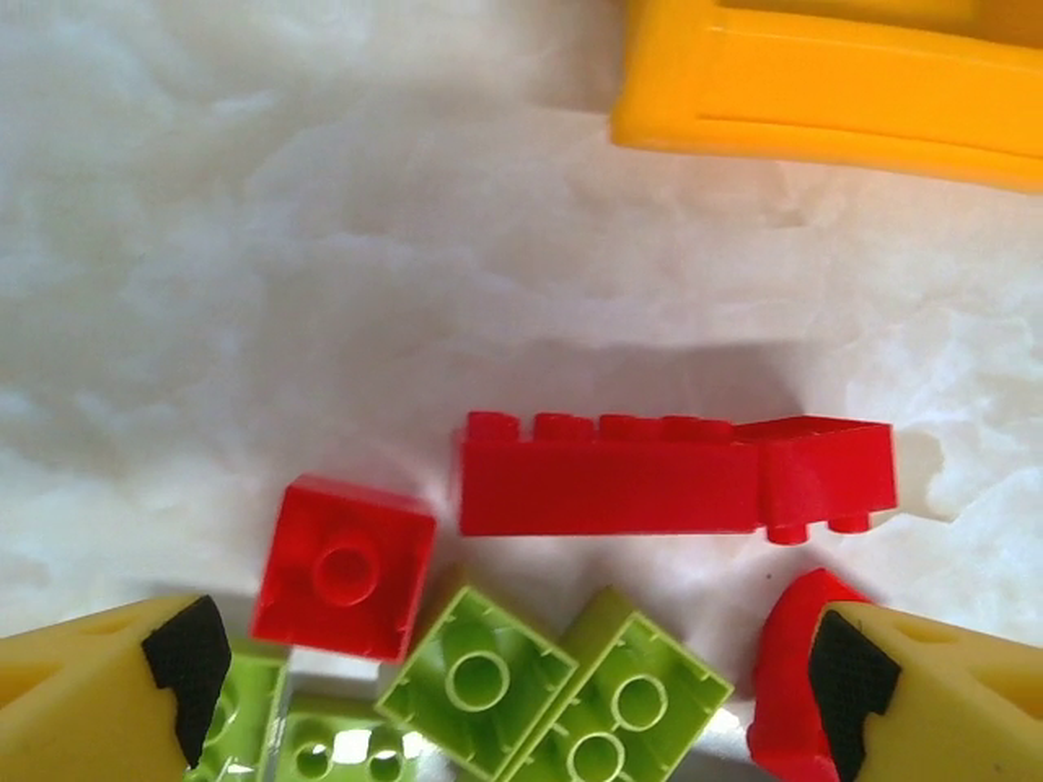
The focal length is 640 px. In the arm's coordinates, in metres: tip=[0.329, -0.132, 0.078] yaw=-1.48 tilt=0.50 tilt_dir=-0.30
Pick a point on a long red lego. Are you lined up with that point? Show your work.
Long red lego: pixel (613, 473)
Going straight down, the gripper lands at: (460, 537)
Error right in the picture ≈ 0.027 m
Error up in the picture ≈ 0.019 m
Picture right, in the arm's axes = (cos(yaw), sin(yaw)) = (cos(-1.48), sin(-1.48)) = (0.091, -0.996)
Picture up, in the arm's axes = (-sin(yaw), cos(yaw)) = (0.996, 0.091)
Move = error right × picture right + error up × picture up = 0.027 × (0.091, -0.996) + 0.019 × (0.996, 0.091) = (0.021, -0.025) m
Target = tip + move = (0.329, -0.132) + (0.021, -0.025) = (0.350, -0.157) m
Length of the move = √(0.021² + (-0.025)²) = 0.033 m
Lined up (within 0.02 m)? 0.033 ≥ 0.02, so no
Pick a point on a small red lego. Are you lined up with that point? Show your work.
Small red lego: pixel (349, 554)
Going straight down, the gripper lands at: (460, 537)
Error right in the picture ≈ -0.026 m
Error up in the picture ≈ 0.001 m
Picture right, in the arm's axes = (cos(yaw), sin(yaw)) = (cos(-1.48), sin(-1.48)) = (0.091, -0.996)
Picture up, in the arm's axes = (-sin(yaw), cos(yaw)) = (0.996, 0.091)
Move = error right × picture right + error up × picture up = -0.026 × (0.091, -0.996) + 0.001 × (0.996, 0.091) = (-0.001, 0.026) m
Target = tip + move = (0.329, -0.132) + (-0.001, 0.026) = (0.328, -0.106) m
Length of the move = √((-0.001)² + 0.026²) = 0.026 m
Lined up (within 0.02 m)? 0.026 ≥ 0.02, so no
